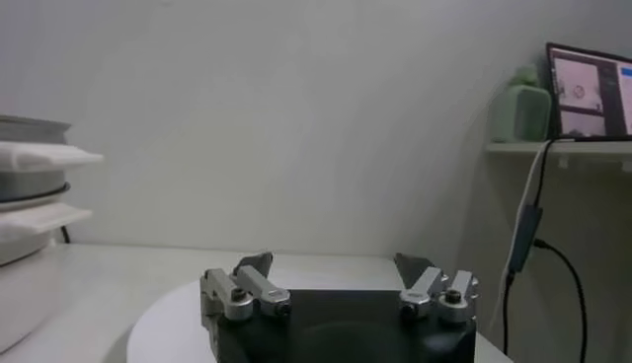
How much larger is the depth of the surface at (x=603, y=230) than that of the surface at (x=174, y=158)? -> Roughly 20.5 cm
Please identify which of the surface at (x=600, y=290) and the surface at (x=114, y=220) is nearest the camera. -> The surface at (x=114, y=220)
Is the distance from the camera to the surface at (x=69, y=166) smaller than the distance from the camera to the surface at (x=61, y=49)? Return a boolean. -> True
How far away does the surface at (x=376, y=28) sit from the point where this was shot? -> Roughly 66.6 cm
